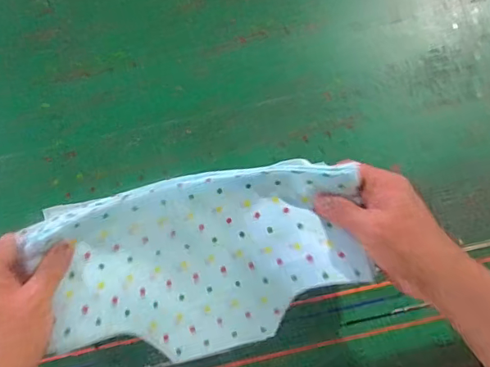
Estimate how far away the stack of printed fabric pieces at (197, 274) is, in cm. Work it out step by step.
Edges: (21, 260), (359, 178)
Actual size ≈ 33.2 cm
Apparent size = sqrt((359 - 21)^2 + (260 - 178)^2) = 348 px
Focal length ≈ 470 px
Depth = focal length * actual size / apparent size = 470 * 33.2 / 348 = 44.8 cm
